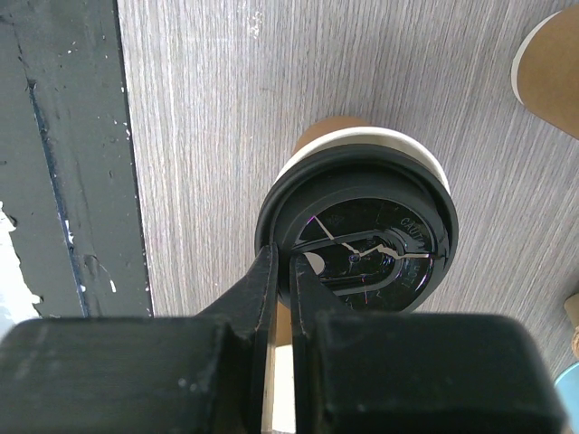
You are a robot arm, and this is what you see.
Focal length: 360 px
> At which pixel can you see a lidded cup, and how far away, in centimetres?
(371, 217), 13.9 centimeters
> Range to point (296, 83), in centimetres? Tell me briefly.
Depth: 22.9 centimeters.
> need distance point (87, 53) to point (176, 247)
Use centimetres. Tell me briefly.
Just about 14.9 centimeters.
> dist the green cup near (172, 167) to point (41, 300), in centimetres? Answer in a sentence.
The camera can't see the green cup from here.
